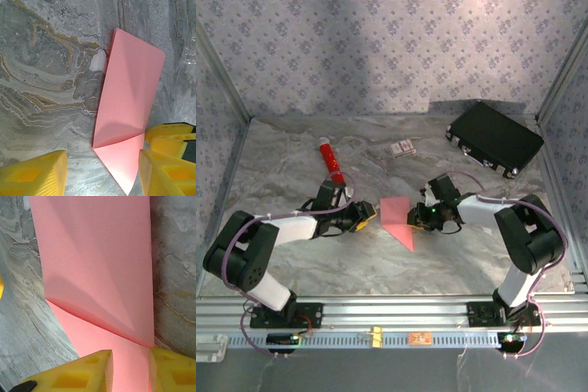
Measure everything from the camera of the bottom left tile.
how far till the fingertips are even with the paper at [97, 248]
3.5 cm
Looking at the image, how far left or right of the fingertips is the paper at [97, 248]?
left 1.8 cm
